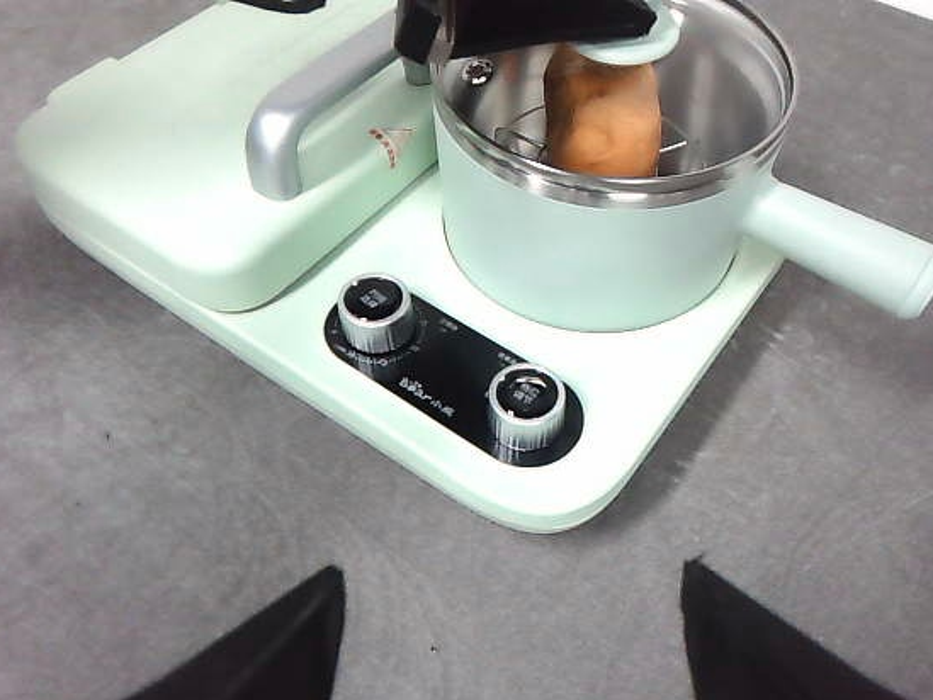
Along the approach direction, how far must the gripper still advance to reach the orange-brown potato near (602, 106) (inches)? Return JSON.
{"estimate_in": 9.8}
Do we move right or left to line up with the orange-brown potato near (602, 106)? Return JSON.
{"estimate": "right"}
